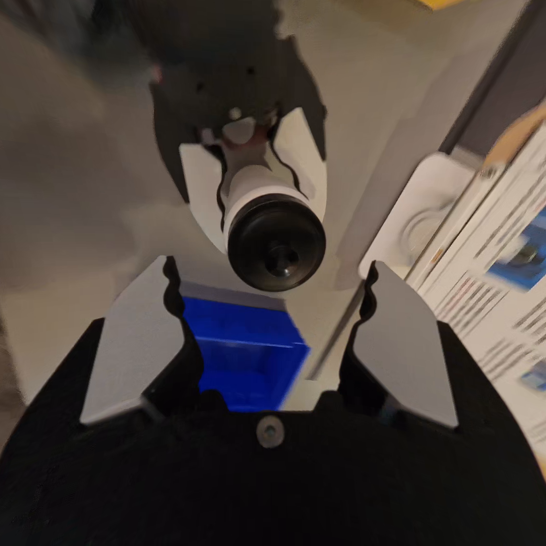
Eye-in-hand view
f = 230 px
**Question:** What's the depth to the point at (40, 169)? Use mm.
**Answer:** 271 millimetres.

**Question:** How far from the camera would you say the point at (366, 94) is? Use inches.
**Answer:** 11.5 inches.

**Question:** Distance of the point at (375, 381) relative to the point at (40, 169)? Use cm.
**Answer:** 39.9 centimetres.

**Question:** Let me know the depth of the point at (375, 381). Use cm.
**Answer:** 6.3 centimetres.

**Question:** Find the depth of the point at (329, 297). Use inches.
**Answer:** 17.9 inches.

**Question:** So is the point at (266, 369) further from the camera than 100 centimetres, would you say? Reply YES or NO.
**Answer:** NO.

